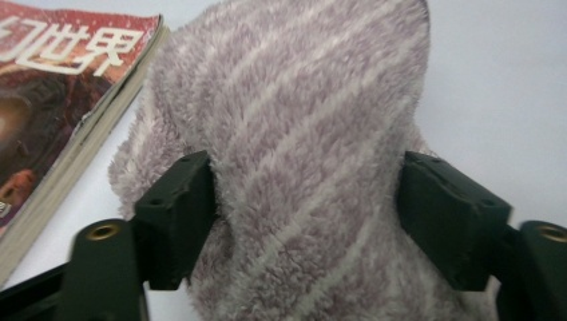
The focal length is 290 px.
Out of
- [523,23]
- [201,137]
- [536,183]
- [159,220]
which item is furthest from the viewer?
[523,23]

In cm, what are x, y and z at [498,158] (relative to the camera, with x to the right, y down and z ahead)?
(10.5, -0.1, 14.1)

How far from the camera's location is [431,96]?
6.40 inches

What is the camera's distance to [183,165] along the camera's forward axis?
3.32 inches

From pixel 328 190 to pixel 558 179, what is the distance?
0.129 metres

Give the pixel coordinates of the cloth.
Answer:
(301, 134)

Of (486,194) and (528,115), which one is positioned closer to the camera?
(486,194)

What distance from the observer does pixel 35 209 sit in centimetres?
13.5

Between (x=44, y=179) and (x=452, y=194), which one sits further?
(x=44, y=179)

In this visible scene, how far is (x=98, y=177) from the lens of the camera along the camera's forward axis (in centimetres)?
15.1

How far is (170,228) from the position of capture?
2.54 inches

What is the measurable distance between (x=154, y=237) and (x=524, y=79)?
8.04 inches

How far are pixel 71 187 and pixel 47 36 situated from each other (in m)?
0.121

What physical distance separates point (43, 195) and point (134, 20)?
122mm

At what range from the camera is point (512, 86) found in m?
0.162

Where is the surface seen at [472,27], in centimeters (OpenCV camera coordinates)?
(12.3, -8.6, 18.7)

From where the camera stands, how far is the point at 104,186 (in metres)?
0.148

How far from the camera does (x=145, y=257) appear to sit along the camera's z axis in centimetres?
6.6
